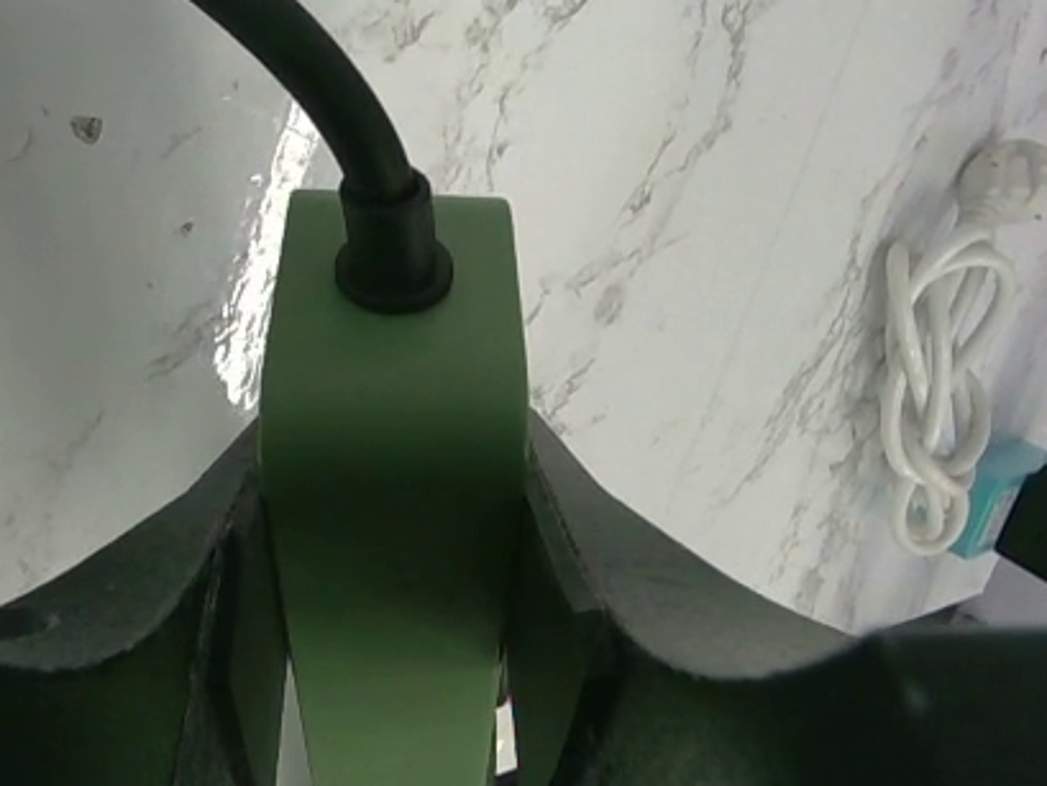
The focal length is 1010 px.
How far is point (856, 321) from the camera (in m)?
0.403
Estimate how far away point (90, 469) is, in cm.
19.1
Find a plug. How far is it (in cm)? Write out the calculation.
Pixel: (1012, 180)
Endpoints: (1001, 141), (1017, 222)
Span in pixels = √((1017 − 1001)² + (222 − 141)²) = 83 px
Real span ≈ 3.4 cm
Depth = focal length × real span ÷ span in pixels = 1010 × 3.4 ÷ 83 = 41.4 cm
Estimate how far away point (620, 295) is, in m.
0.286
